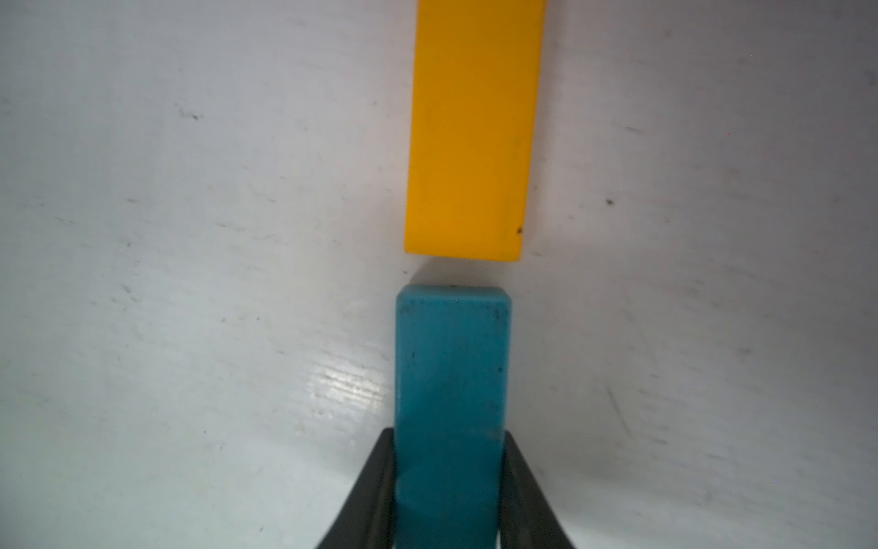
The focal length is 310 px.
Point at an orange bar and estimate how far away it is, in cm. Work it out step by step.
Location: (469, 132)
Opposite edges: (411, 124), (533, 131)
Apparent size = √((533 − 411)² + (131 − 124)²) = 122 px
True size ≈ 2.8 cm
Distance from the camera = focal length × true size ÷ apparent size = 310 × 2.8 ÷ 122 = 7.1 cm
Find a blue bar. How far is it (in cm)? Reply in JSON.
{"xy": [450, 372], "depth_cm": 7.6}
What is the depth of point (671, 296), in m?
0.084
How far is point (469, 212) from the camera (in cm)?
7.4
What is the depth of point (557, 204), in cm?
8.3
